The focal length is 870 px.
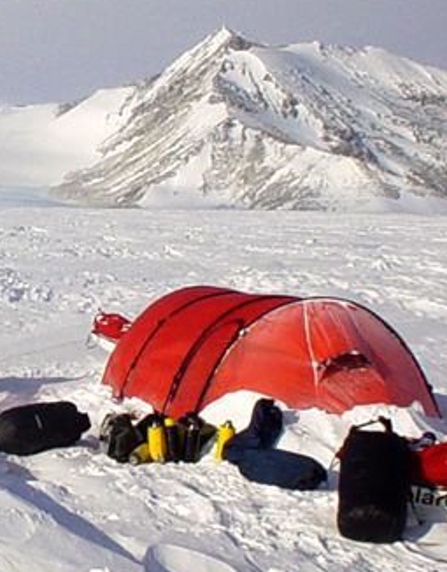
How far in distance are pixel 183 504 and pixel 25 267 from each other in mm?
14543

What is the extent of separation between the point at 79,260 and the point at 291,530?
652 inches

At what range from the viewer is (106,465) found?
6253 millimetres

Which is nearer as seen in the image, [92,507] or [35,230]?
[92,507]

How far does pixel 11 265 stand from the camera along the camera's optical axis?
19.4 meters

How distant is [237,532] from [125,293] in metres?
11.2

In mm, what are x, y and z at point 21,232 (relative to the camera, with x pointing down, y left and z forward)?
(-1758, 6641, 28452)

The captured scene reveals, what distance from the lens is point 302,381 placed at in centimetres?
707

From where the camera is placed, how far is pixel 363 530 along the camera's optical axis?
4970 millimetres

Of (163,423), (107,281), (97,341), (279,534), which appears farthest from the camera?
(107,281)

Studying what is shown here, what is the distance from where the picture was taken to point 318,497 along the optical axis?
571 centimetres

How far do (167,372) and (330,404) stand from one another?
1.66 m

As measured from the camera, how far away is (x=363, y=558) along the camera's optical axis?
4.78 m

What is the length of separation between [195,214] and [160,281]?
2760 cm

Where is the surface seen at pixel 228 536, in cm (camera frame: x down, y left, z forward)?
(139, -3, 496)

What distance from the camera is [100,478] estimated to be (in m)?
5.93

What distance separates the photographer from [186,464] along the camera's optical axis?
631cm

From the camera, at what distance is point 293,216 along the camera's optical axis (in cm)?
4613

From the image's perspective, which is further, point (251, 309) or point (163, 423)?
point (251, 309)

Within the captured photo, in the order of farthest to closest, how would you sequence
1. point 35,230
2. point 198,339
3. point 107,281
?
1. point 35,230
2. point 107,281
3. point 198,339

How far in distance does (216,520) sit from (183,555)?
685 millimetres

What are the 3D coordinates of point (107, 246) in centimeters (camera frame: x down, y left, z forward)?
(-113, 331, 2476)

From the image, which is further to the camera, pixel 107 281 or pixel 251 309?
pixel 107 281
